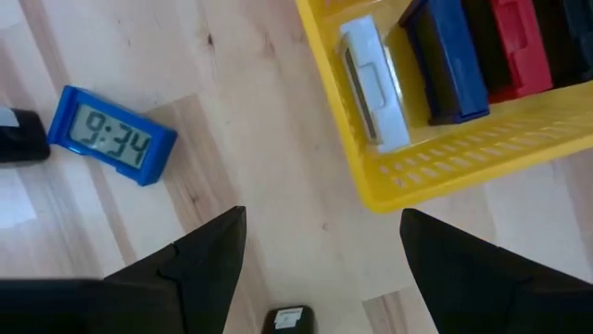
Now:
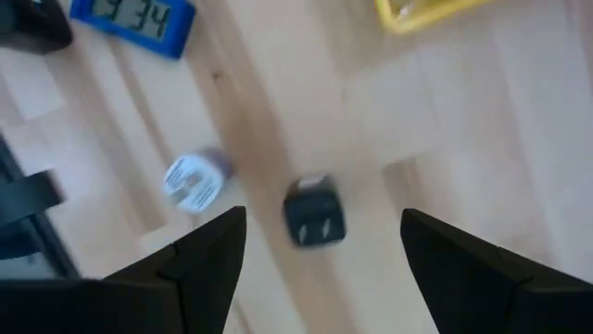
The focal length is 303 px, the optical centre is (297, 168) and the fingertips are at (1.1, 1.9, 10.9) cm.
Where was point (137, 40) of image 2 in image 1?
[115, 164]
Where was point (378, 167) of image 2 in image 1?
[360, 299]
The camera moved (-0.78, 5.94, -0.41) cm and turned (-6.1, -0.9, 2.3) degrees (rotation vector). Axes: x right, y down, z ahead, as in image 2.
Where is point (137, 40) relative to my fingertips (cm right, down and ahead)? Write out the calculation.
In image 1: (115, 164)
Lens distortion: small
Without the rotation = (115, 164) rotated by (6.1, 0.9, -2.3) degrees = (120, 139)
Shift in y = 139 - 40 = 99 px
Pixels from centre = 139 - 168 = -29 px
Depth = (focal length · move down - pixels from centre · move ahead) / shift = (303 · 5.94 - (-29) · (-0.41)) / 99 = (1799.82 - 11.89) / 99 = 1787.93 / 99 = 18.1 cm
Right of the camera ≈ -9.7 cm
Down from the camera ≈ -7.7 cm
Offset = (right, down, depth) - fingertips = (-9.7, -7.7, 18.1) - (1.1, 1.9, 10.9) = (-10.8, -9.6, 7.2) cm
If I closed now, would that point be between the fingertips? no
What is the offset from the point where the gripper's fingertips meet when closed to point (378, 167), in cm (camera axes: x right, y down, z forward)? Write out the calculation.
In image 1: (360, 299)
Lens distortion: small
Without the rotation = (360, 299) rotated by (6.1, 0.9, -2.3) degrees = (367, 260)
Shift in y = 260 - 167 = 93 px
Pixels from centre = 260 - 168 = 92 px
Depth = (focal length · move down - pixels from centre · move ahead) / shift = (303 · 5.94 - 92 · (-0.41)) / 93 = (1799.82 - (-37.72)) / 93 = 1837.54 / 93 = 19.8 cm
Right of the camera = (x - centre x) · depth / focal length = (378 - 297) · 19.8 / 303 = 5.3 cm
Down from the camera = (y - centre y) · depth / focal length = (167 - 168) · 19.8 / 303 = -0.1 cm
Offset = (right, down, depth) - fingertips = (5.3, -0.1, 19.8) - (1.1, 1.9, 10.9) = (4.2, -2.0, 8.9) cm
If I closed now, would that point be between the fingertips? no
